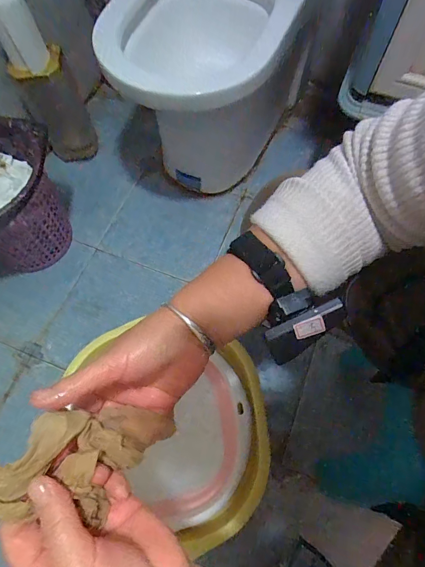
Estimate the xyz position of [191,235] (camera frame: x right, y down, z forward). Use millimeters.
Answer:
(-54, -127, 909)

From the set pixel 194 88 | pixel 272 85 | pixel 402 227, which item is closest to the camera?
pixel 402 227

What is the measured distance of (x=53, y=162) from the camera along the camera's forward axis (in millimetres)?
981

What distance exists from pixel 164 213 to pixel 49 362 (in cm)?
46.9

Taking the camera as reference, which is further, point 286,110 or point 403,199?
point 286,110

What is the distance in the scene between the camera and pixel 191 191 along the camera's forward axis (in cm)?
94.1

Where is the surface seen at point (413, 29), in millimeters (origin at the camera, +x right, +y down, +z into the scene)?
(351, -442, 591)

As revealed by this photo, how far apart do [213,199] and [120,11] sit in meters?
0.494

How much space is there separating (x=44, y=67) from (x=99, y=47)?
0.777 ft

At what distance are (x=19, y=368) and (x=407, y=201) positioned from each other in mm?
820

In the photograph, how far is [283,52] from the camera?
82.8 cm

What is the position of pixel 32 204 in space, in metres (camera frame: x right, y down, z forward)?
(-0.363, -0.159, 0.698)

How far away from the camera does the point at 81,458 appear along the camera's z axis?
9.38 inches

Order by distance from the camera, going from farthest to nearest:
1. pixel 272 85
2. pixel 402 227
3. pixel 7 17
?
pixel 272 85
pixel 7 17
pixel 402 227

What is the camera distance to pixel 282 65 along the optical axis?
0.877m

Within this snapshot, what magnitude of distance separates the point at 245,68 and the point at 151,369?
0.909m

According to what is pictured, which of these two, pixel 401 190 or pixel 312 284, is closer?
pixel 401 190

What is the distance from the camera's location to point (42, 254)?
2.662 ft

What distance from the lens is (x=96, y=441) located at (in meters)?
0.261

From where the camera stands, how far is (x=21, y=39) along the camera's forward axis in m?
0.704

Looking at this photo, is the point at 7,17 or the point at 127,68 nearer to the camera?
the point at 7,17

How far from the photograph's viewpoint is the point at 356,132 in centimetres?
28.4

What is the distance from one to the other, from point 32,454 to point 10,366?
0.654 m
